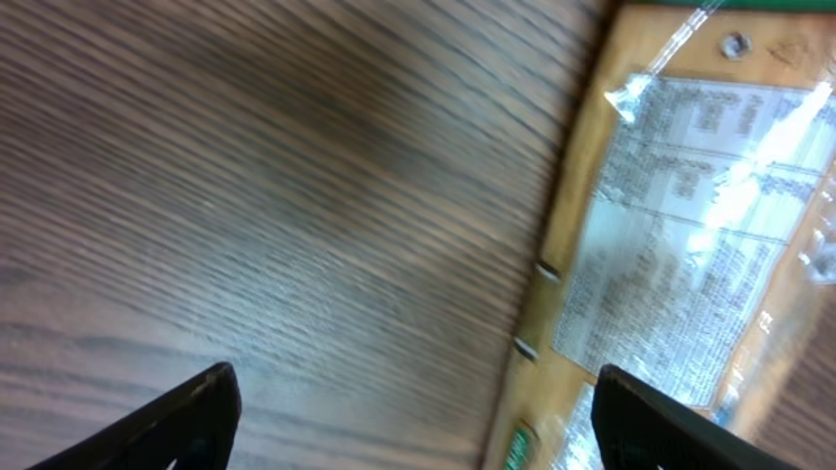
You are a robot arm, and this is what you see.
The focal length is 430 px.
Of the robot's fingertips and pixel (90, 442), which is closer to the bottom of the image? pixel (90, 442)
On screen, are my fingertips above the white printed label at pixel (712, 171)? no
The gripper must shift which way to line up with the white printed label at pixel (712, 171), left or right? right
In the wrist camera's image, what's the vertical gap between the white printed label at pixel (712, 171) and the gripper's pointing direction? up 1.7 inches
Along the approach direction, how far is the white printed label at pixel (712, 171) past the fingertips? 0.9 inches
